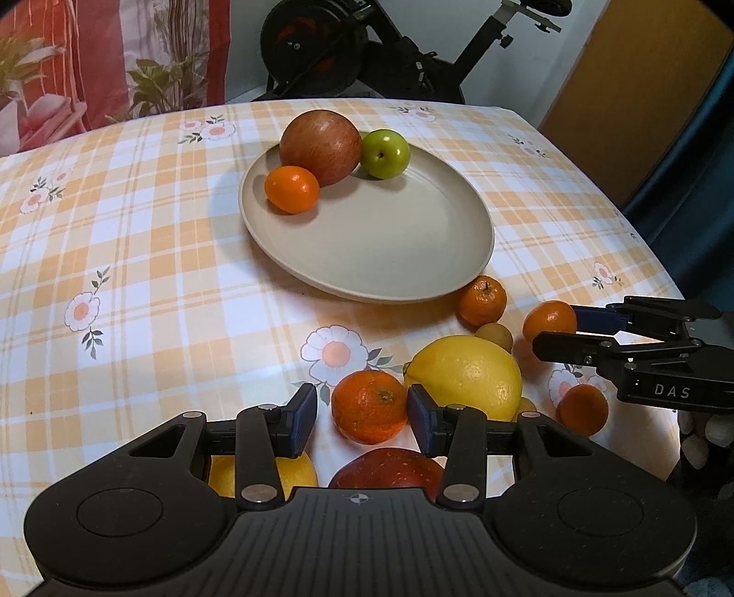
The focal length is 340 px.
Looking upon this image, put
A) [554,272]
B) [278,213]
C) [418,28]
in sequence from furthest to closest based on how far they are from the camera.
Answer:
[418,28] > [554,272] > [278,213]

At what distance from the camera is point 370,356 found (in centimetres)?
20.8

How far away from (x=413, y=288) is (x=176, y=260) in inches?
6.51

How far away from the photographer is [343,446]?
176 millimetres

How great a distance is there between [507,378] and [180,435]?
0.152 metres

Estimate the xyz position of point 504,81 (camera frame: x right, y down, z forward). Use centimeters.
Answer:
(58.3, -92.5, 106.2)

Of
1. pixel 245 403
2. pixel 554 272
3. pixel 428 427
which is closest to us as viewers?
pixel 428 427

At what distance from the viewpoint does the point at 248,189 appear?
0.751 ft

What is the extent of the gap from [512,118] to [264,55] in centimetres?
114.8

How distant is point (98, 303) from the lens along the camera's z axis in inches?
7.20

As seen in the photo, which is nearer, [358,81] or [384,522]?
[384,522]

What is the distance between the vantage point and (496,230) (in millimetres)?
300

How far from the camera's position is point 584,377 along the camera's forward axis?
0.233 meters

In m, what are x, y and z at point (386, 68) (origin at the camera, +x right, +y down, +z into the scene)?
(0.094, -0.868, 1.006)

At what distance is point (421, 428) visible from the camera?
4.64 inches

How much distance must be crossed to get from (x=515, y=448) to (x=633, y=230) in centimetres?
51.4

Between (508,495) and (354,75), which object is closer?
(508,495)

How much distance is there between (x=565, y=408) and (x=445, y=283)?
0.124 m

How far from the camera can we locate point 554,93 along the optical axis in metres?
0.994

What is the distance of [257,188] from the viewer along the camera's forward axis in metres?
0.237

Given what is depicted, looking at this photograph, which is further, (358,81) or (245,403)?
(358,81)

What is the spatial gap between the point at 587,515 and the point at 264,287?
209 mm

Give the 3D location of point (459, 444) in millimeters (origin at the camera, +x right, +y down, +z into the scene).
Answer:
(26, 34, 81)
